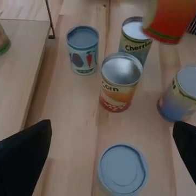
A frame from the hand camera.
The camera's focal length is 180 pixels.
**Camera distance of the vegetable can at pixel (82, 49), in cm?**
33.4

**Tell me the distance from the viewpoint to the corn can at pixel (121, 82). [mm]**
279

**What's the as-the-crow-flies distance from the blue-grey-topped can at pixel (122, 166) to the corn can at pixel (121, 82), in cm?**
12.6

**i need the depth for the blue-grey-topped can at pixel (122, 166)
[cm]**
23.4

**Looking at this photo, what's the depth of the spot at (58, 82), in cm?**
39.1

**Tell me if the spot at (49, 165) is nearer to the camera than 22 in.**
Yes

